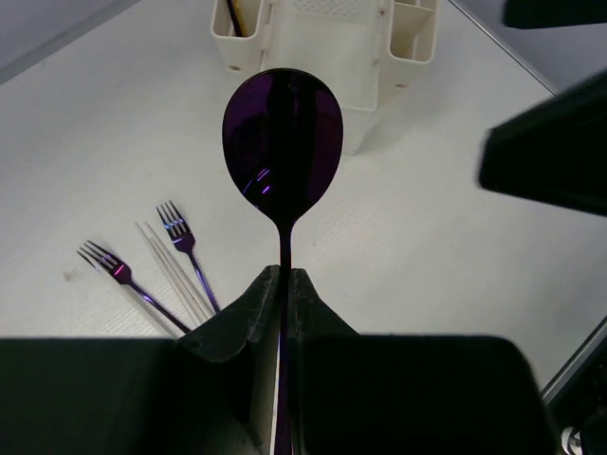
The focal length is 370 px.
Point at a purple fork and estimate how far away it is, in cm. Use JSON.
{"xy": [182, 237], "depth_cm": 41.9}
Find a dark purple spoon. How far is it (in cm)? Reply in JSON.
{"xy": [283, 125], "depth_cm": 11.6}
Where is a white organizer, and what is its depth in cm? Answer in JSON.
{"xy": [315, 37], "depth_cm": 49.2}
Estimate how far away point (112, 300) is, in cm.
40.2
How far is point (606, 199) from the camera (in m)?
0.07
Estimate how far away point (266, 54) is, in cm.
37.3
